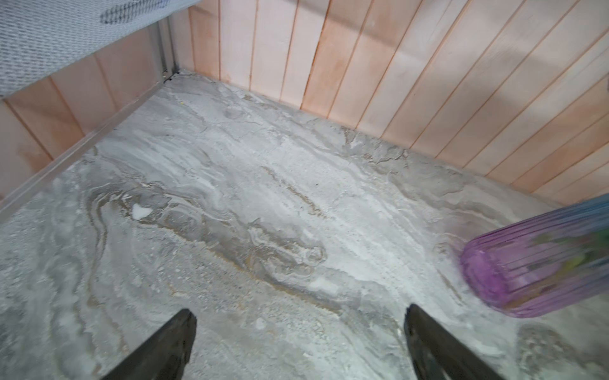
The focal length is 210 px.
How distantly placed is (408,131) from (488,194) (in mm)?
209

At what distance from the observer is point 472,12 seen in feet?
1.11

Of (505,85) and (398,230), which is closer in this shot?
(398,230)

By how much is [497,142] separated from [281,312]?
57.1 centimetres

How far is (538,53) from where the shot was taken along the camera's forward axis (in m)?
0.36

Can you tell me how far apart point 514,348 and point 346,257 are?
0.24 m

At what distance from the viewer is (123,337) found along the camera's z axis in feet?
0.60

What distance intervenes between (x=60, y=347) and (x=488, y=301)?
469 millimetres

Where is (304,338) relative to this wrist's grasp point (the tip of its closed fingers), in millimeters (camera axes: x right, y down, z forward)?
(7, 85, 123)

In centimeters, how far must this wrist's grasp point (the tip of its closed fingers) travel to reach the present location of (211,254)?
17.5

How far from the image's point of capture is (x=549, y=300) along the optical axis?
266 millimetres

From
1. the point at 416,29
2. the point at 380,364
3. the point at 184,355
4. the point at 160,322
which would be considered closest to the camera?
the point at 184,355

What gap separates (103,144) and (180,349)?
0.32 m

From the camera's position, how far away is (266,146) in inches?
14.19

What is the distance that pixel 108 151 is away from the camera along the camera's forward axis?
0.916 ft

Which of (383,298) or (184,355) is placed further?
(383,298)

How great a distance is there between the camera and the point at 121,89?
36.8 centimetres

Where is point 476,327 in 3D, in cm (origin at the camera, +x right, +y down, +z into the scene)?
(23.0, 15.8, 27.4)

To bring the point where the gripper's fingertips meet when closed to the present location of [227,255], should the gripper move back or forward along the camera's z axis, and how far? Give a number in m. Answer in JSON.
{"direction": "forward", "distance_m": 0.149}

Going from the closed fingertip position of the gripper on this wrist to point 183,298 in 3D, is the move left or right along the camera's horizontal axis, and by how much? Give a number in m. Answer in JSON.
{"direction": "left", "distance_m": 0.112}

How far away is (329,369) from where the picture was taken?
0.21m

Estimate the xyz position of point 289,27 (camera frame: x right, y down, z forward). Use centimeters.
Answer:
(-1.6, -28.6, 38.6)

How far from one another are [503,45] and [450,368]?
20.13 inches

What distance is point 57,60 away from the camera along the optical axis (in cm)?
15.8

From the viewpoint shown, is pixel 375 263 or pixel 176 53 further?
pixel 176 53

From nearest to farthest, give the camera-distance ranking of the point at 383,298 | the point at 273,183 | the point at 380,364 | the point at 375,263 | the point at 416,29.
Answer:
1. the point at 380,364
2. the point at 383,298
3. the point at 375,263
4. the point at 273,183
5. the point at 416,29

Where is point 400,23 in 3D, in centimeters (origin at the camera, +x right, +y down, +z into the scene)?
(17.3, -27.4, 36.2)
